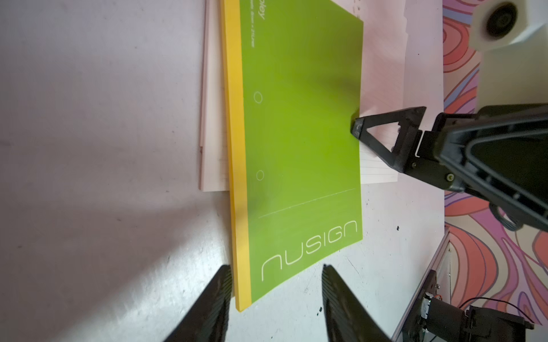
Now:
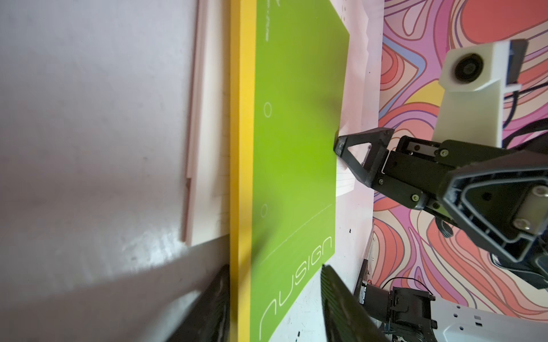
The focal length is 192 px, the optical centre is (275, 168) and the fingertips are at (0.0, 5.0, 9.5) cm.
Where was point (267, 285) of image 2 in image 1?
[268, 238]
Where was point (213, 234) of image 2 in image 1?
[219, 187]
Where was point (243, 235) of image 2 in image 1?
[238, 190]
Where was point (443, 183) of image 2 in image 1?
[440, 139]
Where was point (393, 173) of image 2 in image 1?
[427, 155]
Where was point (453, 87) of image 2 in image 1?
[486, 45]
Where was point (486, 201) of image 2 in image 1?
[515, 162]
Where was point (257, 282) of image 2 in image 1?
[255, 232]
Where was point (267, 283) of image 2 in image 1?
[268, 237]
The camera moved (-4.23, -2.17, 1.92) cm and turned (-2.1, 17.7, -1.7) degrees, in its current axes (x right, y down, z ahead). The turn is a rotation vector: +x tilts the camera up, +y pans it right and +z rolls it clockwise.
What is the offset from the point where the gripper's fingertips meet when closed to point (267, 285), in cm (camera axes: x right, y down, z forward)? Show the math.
In image 1: (268, 238)
Lens distortion: small
Without the rotation = (268, 238) rotated by (2.1, -17.7, 1.7) degrees = (204, 233)
Disparity in x = 204 - 267 = -63 px
Pixels from centre = 204 - 275 = -71 px
Depth = (focal length * move right - pixels from centre * move ahead) / disparity = (192 * (-4.23) - (-71) * 1.92) / (-63) = (-812.16 - (-136.32)) / (-63) = -675.84 / (-63) = 10.7 cm
Right of the camera ~ -0.5 cm
Down from the camera ~ 6.1 cm
From the fingertips = (right, down, depth) - fingertips = (-0.5, 6.1, 10.7) - (0.0, 5.0, 9.5) = (-0.5, 1.1, 1.2) cm
Between the fingers? maybe
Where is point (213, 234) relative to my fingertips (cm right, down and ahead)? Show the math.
In image 1: (219, 187)
Lens distortion: small
Without the rotation = (219, 187) rotated by (2.1, -17.7, 1.7) degrees = (145, 179)
Disparity in x = 145 - 213 = -68 px
Pixels from centre = 145 - 275 = -130 px
Depth = (focal length * move right - pixels from centre * move ahead) / disparity = (192 * (-4.23) - (-130) * 1.92) / (-68) = (-812.16 - (-249.6)) / (-68) = -562.56 / (-68) = 8.3 cm
Right of the camera = (x - centre x) * depth / focal length = (213 - 275) * 8.3 / 192 = -2.7 cm
Down from the camera = (y - centre y) * depth / focal length = (234 - 168) * 8.3 / 192 = 2.9 cm
From the fingertips = (right, down, depth) - fingertips = (-2.7, 2.9, 8.3) - (0.0, 5.0, 9.5) = (-2.7, -2.1, -1.2) cm
Between the fingers? no
